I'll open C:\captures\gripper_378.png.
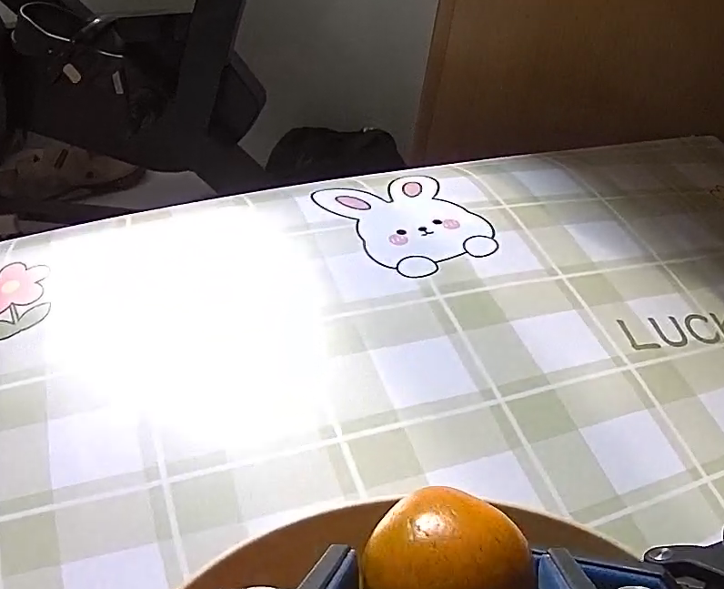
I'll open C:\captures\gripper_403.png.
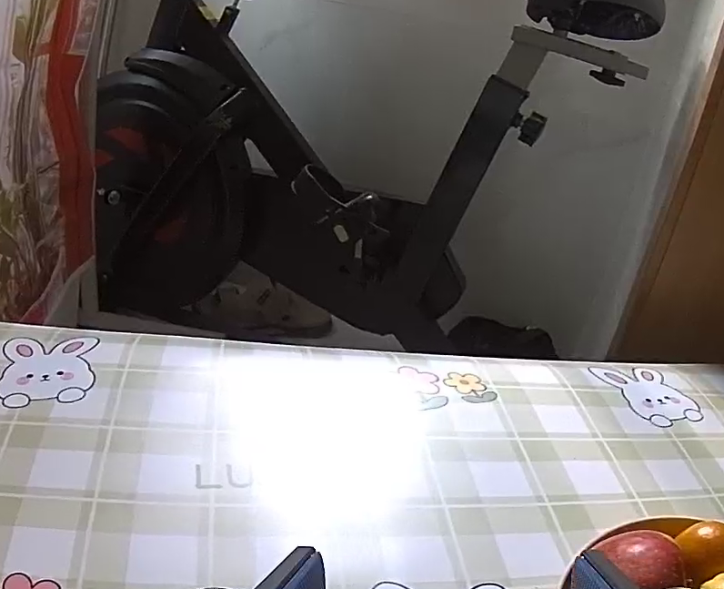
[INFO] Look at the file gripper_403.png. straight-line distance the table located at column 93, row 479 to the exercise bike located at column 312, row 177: 61.8 cm
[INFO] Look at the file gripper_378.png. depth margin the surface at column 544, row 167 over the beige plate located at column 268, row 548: 23.1 cm
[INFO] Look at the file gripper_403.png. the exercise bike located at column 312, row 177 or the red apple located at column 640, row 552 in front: The red apple
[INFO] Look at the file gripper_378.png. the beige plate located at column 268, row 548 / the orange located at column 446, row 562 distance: 6.3 cm
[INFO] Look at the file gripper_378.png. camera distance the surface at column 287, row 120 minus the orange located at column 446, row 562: 107.5 cm
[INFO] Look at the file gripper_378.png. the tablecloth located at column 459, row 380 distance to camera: 27.0 cm
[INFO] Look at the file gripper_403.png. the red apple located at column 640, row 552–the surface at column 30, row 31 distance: 90.9 cm
